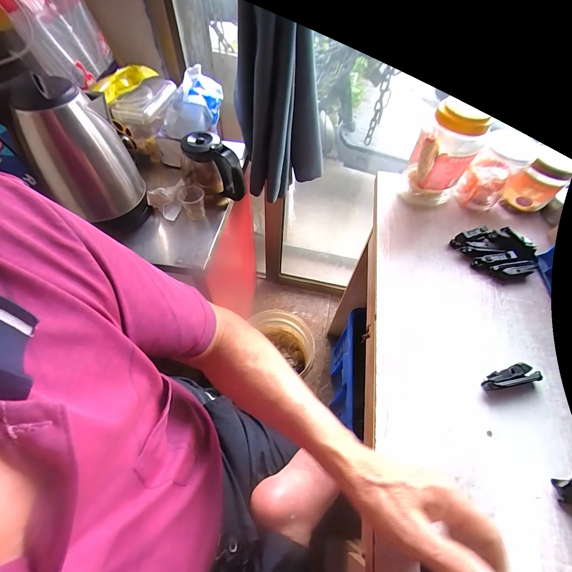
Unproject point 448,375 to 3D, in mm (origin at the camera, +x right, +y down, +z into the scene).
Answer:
(216, 119, 372)

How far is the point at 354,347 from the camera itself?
0.846 metres

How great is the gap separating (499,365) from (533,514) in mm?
161

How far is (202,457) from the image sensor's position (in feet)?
1.130

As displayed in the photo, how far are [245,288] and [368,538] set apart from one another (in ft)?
3.929

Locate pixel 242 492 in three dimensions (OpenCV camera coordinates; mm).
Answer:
(-65, 308, 419)

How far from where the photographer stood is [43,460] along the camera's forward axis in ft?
0.479

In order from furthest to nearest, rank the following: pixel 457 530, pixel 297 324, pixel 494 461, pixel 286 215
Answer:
pixel 286 215
pixel 297 324
pixel 494 461
pixel 457 530

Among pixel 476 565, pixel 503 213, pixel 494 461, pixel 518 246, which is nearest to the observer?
pixel 476 565

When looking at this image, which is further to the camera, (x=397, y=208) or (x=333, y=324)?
(x=333, y=324)

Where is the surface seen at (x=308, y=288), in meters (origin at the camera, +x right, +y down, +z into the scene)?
(0.106, 0.012, 1.340)

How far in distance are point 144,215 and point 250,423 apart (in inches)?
18.81

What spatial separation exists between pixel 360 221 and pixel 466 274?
0.851 m

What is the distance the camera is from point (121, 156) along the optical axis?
0.514m

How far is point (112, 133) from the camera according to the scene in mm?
487

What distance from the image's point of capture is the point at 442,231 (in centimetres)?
51.8

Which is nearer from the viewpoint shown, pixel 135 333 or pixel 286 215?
pixel 135 333

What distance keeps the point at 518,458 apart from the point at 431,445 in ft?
0.332

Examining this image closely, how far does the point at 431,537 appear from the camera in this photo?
20.8 centimetres

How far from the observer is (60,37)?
0.539 m

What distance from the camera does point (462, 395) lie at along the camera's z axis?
35.9 cm

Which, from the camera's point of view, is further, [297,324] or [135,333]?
[297,324]

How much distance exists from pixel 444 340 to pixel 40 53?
33.77 inches
